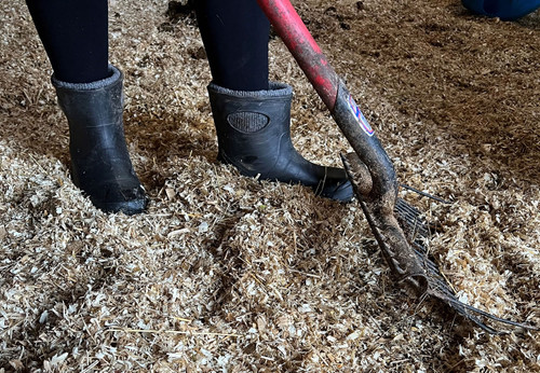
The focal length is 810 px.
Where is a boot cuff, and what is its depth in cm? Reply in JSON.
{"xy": [255, 94], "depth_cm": 134.2}
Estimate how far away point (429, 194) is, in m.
1.41
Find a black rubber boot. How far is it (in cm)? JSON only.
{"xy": [100, 143], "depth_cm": 134.7}
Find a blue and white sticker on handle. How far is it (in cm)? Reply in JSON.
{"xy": [360, 116], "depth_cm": 124.2}
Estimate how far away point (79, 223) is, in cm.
131.3
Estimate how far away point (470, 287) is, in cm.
122.9
